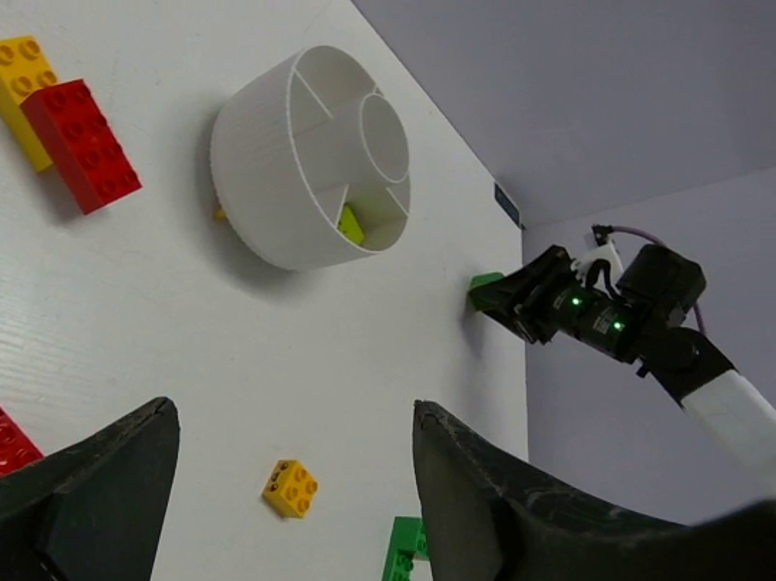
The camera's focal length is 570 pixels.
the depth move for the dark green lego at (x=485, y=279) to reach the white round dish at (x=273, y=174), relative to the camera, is closer
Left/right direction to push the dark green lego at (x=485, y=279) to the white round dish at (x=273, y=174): left.
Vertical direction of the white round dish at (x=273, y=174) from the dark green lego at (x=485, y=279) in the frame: up
